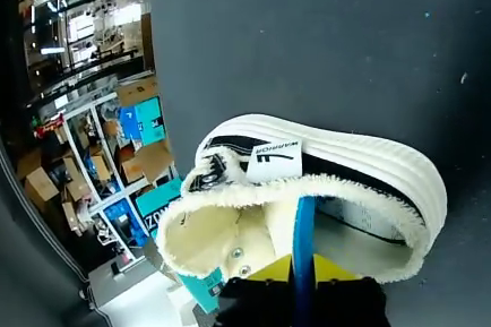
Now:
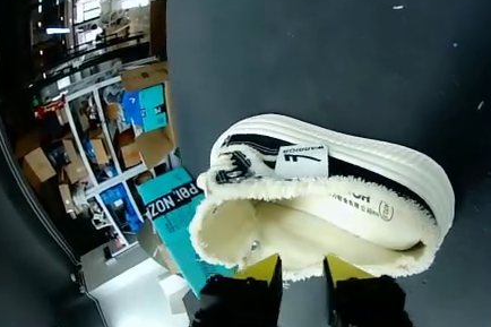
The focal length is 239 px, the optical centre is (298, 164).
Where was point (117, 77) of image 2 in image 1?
[113, 93]
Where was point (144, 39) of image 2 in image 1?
[138, 53]
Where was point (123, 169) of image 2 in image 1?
[126, 184]
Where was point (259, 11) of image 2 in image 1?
[233, 13]
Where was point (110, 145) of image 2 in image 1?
[111, 161]
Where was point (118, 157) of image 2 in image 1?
[119, 173]
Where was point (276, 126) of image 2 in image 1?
[255, 125]
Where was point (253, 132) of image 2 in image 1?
[233, 133]
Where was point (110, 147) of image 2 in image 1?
[111, 163]
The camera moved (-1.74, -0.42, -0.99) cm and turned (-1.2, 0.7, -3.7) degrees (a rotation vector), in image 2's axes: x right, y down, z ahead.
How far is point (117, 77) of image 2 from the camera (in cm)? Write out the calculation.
Same point in image 1: (113, 93)
Lens distortion: too large to triangulate
Estimated depth ≈ 173.0 cm
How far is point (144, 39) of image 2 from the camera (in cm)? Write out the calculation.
Same point in image 1: (138, 53)
Lens distortion: too large to triangulate
Estimated depth ≈ 198.4 cm
